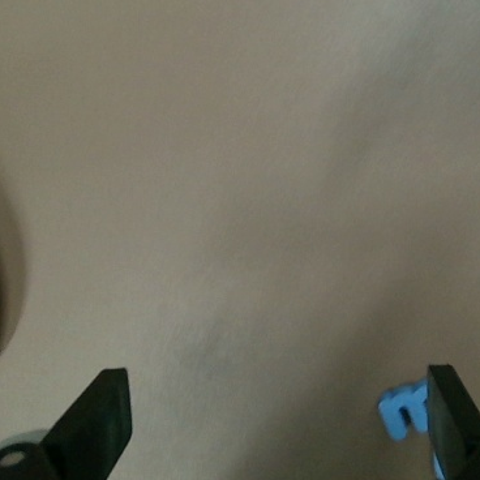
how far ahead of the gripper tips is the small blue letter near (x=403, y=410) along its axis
Approx. 10.2 cm.

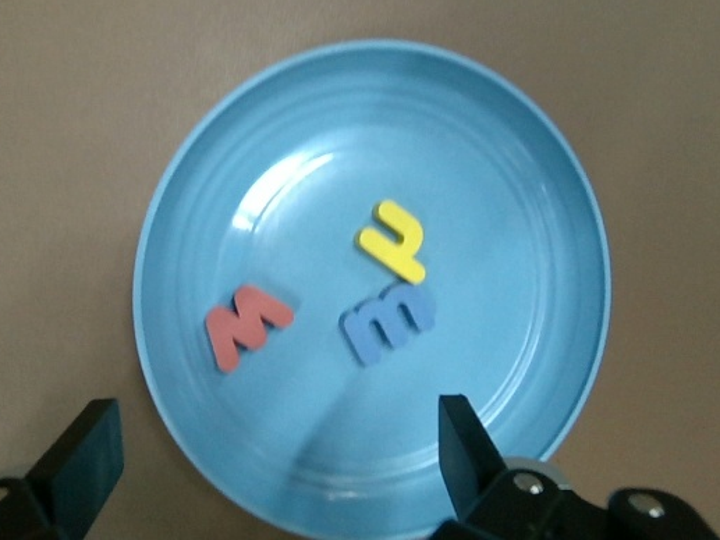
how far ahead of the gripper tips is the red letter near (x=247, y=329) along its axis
Approx. 5.2 cm.

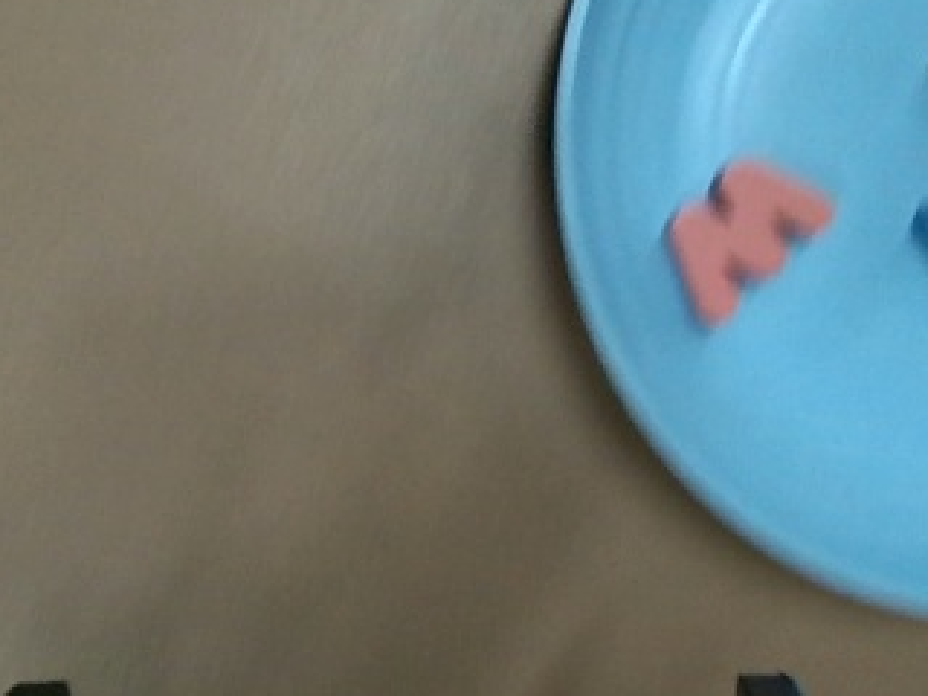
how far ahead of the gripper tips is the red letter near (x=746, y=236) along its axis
Approx. 8.1 cm.

